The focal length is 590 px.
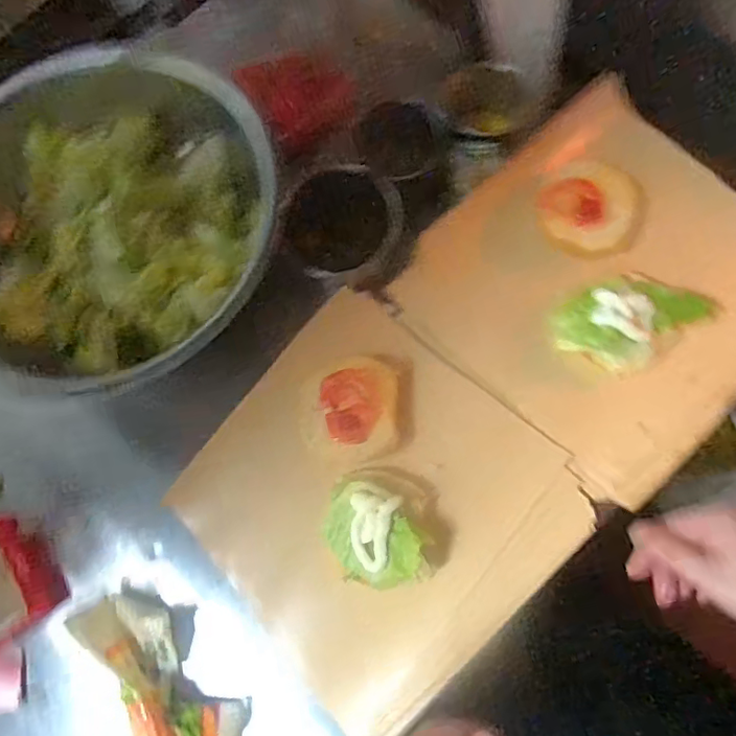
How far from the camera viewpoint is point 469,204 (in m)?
0.65

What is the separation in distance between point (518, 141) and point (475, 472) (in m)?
0.36

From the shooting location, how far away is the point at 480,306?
2.111ft

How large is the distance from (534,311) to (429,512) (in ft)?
0.79

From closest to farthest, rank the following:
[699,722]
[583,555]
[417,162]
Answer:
[699,722], [583,555], [417,162]

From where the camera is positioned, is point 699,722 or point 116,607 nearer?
point 699,722

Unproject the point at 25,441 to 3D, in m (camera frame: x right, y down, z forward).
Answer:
(-0.523, 0.112, 0.906)

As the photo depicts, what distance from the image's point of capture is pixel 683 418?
1.899 ft

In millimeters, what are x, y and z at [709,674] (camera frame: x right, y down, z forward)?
(265, 238, 461)

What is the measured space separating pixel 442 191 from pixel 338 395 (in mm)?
252

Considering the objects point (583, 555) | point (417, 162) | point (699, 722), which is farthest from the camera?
point (417, 162)

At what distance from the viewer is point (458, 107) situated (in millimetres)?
652

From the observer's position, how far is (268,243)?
59.5 cm

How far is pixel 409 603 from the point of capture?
0.56 metres

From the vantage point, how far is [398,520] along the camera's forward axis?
54.2 cm

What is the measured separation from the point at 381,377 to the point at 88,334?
0.31 meters

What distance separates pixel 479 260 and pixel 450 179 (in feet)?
0.31

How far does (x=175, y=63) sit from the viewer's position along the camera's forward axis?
621 mm

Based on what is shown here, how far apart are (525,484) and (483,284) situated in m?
0.22

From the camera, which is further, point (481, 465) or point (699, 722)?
point (481, 465)

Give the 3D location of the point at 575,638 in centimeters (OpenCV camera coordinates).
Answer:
(18.0, 23.4, 51.4)

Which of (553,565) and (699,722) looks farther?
(553,565)

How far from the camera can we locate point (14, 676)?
0.59 metres
